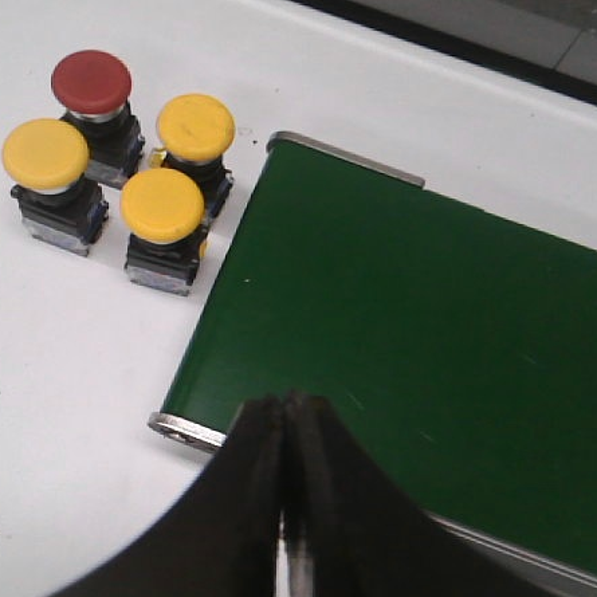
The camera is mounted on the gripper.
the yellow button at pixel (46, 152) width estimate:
38 mm
